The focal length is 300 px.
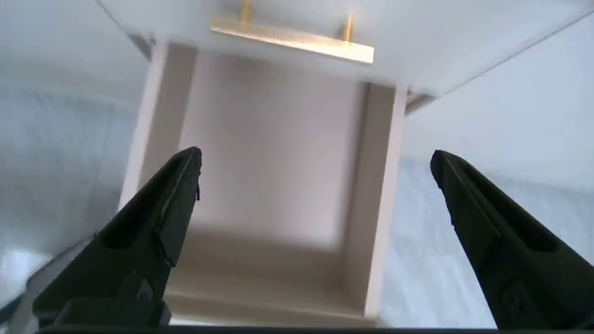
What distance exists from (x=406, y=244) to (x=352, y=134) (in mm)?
547

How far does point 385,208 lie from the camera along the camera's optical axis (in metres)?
0.43

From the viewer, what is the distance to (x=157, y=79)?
1.282 ft

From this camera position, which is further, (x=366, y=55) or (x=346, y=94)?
(x=346, y=94)

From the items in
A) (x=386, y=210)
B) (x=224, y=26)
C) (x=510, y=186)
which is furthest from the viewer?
(x=510, y=186)

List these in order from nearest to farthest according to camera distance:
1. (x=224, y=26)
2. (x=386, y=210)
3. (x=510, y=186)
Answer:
(x=224, y=26) → (x=386, y=210) → (x=510, y=186)

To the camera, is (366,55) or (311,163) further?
(311,163)

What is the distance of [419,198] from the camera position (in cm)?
96.5

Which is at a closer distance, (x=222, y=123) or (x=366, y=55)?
(x=366, y=55)

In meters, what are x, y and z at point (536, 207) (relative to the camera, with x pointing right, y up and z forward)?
(0.811, -0.139, 1.004)

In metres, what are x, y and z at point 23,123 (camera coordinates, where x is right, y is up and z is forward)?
(-0.774, 0.120, 0.866)

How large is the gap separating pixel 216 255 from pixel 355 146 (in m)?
0.32

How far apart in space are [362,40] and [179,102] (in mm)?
314

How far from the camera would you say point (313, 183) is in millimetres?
558

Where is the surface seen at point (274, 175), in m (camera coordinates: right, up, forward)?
(-0.037, -0.018, 0.556)

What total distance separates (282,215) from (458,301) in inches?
28.83

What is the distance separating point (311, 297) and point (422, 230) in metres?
0.61

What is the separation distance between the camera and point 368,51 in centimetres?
27.2

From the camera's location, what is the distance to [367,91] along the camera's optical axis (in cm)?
53.7

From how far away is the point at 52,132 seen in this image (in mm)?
870

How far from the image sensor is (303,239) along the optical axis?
0.56m

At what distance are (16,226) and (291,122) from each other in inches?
33.94

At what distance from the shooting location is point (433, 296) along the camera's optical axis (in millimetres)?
925
